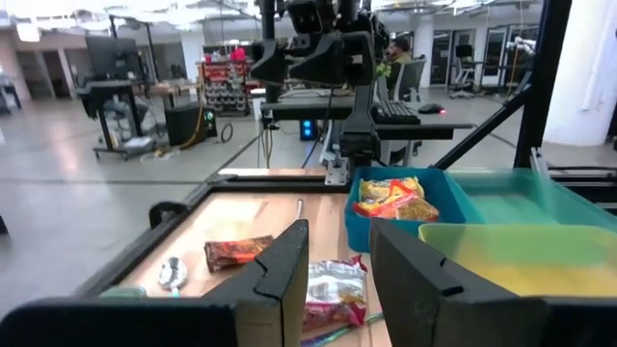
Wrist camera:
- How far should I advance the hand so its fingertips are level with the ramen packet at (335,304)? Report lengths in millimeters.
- 185 millimeters
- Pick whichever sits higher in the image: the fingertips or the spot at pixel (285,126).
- the spot at pixel (285,126)
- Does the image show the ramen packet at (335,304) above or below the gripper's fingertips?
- below
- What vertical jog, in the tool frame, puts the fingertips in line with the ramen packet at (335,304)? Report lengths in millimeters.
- down by 200 millimeters
